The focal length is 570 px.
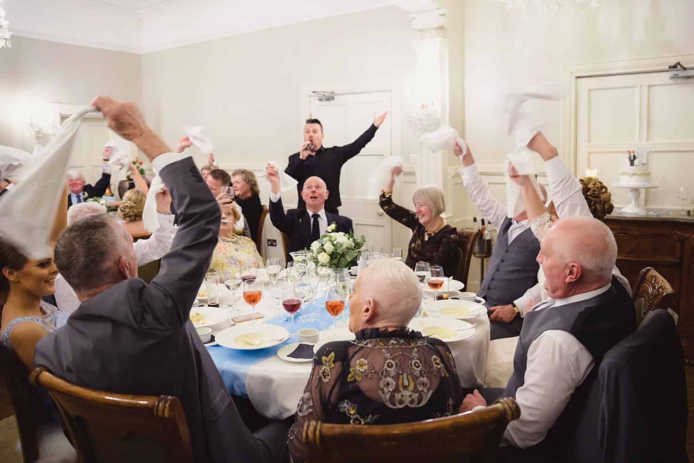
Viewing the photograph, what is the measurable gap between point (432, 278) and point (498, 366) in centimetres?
48

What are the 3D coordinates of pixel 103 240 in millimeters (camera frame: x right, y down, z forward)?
(-596, 21, 1396)

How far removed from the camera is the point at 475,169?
3564 millimetres

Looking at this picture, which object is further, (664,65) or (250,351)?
(664,65)

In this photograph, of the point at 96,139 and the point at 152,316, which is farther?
the point at 96,139

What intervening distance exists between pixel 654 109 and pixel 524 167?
9.21 feet

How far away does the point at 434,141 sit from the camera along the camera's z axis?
3418 millimetres

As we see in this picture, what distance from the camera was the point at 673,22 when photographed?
4.36m

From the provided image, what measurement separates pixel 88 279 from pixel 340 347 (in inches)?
25.3

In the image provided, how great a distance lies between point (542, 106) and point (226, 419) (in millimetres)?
4274

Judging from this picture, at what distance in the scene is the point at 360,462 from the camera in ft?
3.99

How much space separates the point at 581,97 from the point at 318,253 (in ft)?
10.3

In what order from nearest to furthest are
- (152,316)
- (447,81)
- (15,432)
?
(152,316), (15,432), (447,81)

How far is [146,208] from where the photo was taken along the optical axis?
2.61 meters

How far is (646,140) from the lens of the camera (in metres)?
4.61

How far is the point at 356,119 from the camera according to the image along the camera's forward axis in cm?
582

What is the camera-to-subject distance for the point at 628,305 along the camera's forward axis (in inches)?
67.2

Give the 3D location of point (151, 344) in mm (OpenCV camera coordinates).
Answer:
(-470, 272, 1367)

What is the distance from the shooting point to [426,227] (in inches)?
147

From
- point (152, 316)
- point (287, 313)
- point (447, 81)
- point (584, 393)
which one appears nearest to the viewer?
point (152, 316)

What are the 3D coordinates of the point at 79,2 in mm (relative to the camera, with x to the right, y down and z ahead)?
(-3371, -2881, 7172)

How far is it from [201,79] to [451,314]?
5766mm

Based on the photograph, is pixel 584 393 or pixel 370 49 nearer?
pixel 584 393
